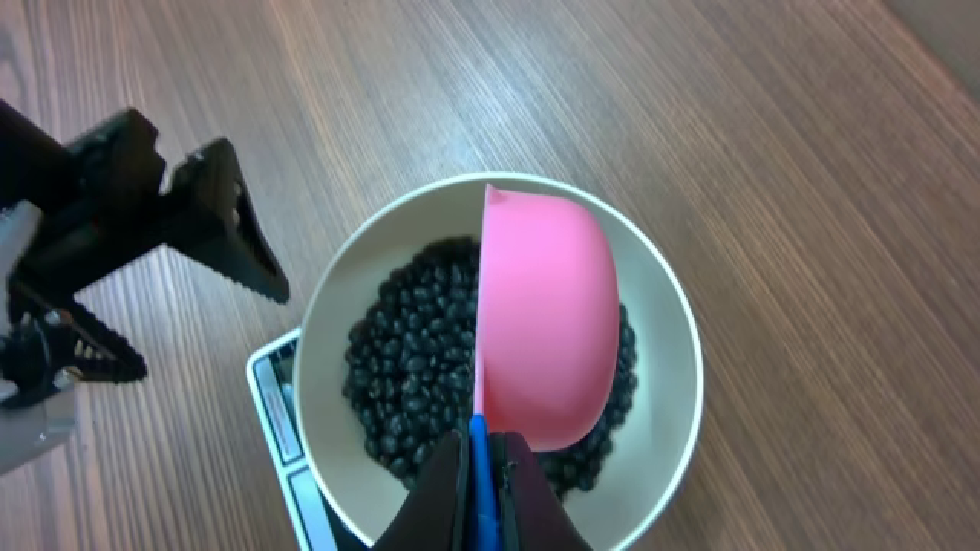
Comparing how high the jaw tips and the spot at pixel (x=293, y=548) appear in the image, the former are higher.
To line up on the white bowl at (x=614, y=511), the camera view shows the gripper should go down.
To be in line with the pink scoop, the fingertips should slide 0.016m right.
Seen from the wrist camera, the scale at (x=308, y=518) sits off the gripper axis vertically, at 0.173m down.
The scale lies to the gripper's left.
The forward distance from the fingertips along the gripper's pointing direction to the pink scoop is 0.037m.
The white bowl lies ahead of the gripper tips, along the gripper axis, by 0.069m.
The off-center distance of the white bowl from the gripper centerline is 0.051m right.
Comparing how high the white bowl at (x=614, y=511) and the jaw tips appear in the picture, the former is lower.
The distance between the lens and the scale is 0.282m.
